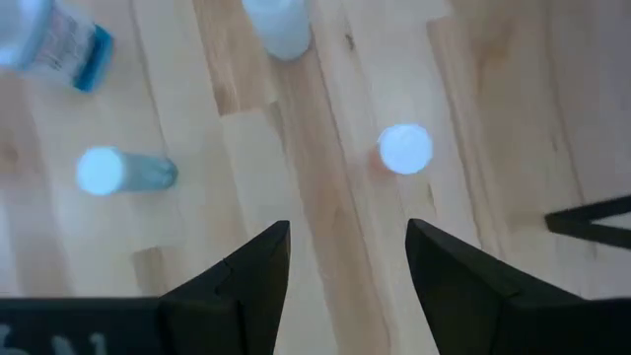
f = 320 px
Question: Split the photo with one vertical cut so the white bottle near (279, 16) and the pale round cap near (406, 151) land in different parts: is the pale round cap near (406, 151) in the left or right part?
Answer: Right.

Question: Would 'it's to the right of the white bottle near (279, 16)' be a correct hint for locating the pale round cap near (406, 151) in this photo?
Answer: Yes.

